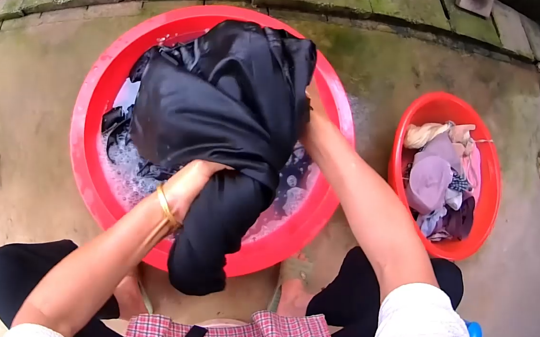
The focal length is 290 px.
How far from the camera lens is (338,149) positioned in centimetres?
36.8

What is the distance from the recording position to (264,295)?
0.802 metres

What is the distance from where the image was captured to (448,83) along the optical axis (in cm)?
112.7

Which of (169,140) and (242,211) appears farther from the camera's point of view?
(169,140)

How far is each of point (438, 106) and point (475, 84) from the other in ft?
1.937

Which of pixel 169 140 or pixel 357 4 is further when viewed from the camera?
pixel 357 4

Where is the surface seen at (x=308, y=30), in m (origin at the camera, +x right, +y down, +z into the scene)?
(0.160, -0.517, 1.018)

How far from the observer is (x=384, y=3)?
1.079 metres

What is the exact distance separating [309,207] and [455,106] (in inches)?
26.21

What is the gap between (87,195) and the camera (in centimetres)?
57.3

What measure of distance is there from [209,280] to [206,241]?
0.301ft

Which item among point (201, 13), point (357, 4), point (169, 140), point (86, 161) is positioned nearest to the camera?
point (169, 140)

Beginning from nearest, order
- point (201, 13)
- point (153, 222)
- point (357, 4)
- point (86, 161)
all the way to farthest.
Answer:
point (153, 222) → point (86, 161) → point (201, 13) → point (357, 4)

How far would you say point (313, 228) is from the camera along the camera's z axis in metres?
0.659

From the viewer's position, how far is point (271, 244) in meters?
0.692

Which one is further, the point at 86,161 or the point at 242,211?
the point at 86,161

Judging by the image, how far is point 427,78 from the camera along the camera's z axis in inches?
43.35

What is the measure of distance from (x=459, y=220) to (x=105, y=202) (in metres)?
1.013

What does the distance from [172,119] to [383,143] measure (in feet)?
2.697

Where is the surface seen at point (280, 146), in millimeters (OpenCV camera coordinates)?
(12, -24, 331)

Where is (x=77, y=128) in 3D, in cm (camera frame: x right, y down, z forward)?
(-46.3, -8.3, 59.3)

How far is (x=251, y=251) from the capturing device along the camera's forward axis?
28.28 inches

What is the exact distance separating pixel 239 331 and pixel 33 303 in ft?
1.518
